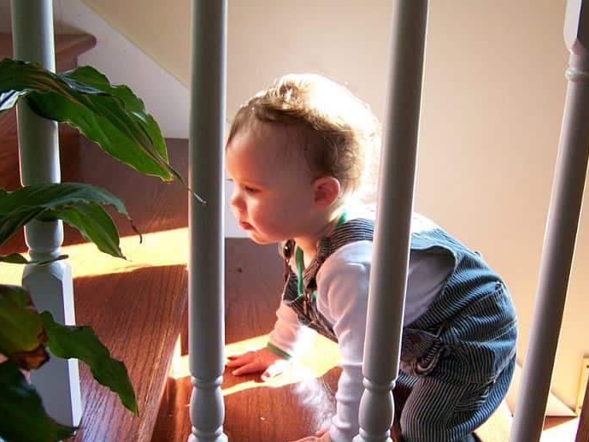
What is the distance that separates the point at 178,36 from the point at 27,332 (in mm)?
1479

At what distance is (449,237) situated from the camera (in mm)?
1286

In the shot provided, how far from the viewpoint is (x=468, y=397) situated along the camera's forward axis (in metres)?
1.24

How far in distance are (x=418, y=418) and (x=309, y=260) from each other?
31cm

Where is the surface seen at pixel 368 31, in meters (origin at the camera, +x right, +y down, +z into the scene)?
(0.18, -0.46, 1.88)

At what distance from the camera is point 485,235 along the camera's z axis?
6.83 feet

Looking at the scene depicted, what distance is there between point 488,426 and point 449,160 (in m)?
0.74

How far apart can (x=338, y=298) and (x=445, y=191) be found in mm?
992

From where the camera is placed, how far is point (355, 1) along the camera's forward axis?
73.0 inches

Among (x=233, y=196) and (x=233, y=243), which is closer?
(x=233, y=196)

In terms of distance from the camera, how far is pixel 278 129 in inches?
44.2

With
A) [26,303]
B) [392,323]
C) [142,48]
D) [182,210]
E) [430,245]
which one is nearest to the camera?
[26,303]

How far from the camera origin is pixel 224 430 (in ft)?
3.76

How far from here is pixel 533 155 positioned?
2.00 m

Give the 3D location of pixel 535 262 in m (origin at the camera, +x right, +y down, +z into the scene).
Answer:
(0.66, 0.11, 2.11)

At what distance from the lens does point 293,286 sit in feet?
4.28

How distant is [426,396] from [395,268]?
584 millimetres

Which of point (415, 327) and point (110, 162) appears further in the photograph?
point (110, 162)

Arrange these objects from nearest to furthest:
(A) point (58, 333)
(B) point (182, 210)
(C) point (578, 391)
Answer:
(A) point (58, 333) → (B) point (182, 210) → (C) point (578, 391)

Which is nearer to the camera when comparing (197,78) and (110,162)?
(197,78)

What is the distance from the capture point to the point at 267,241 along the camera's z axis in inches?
48.1

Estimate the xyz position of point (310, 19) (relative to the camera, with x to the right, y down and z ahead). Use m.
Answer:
(0.04, -0.48, 1.86)

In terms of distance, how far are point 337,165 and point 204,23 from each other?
57 cm
